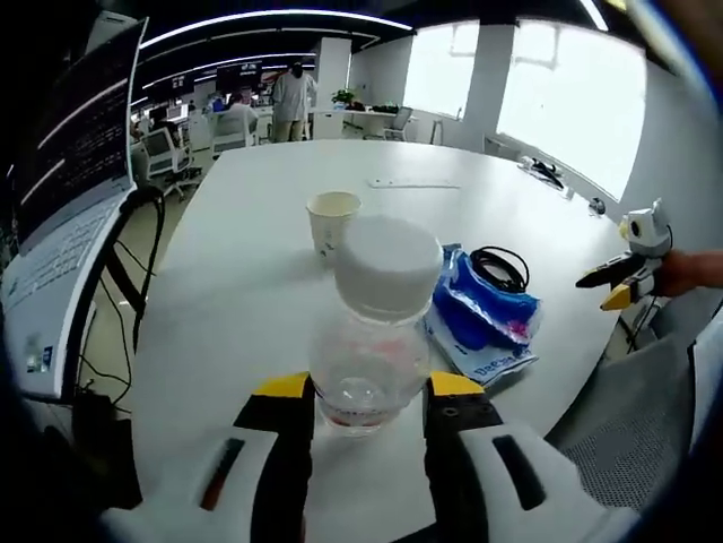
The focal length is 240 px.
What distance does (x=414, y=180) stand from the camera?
0.621 m

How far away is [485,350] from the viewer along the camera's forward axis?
0.748 feet

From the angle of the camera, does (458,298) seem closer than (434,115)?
Yes

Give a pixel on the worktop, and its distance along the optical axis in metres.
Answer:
(237,283), 0.275 metres

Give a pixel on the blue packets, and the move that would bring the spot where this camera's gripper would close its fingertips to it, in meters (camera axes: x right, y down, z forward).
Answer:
(486, 317), offset (0.133, 0.002, 0.115)

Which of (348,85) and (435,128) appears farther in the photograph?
(348,85)

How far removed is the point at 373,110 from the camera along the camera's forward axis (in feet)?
10.142

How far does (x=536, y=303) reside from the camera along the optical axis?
0.239 m

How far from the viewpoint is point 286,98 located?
78.34 inches

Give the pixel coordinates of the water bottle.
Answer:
(371, 339)

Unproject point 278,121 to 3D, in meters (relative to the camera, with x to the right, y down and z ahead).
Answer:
(-1.027, -1.676, 2.178)

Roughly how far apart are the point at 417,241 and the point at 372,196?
46.5 cm

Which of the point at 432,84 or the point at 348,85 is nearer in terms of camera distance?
the point at 432,84

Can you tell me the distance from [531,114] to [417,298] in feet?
10.293

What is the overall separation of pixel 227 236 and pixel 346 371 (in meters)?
0.362

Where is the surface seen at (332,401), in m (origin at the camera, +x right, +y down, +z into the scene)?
(-0.015, 0.054, 0.087)

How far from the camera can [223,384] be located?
178 mm

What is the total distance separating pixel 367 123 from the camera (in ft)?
11.828

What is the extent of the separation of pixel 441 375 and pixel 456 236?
35.9 centimetres

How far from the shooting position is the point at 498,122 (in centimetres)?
224.7
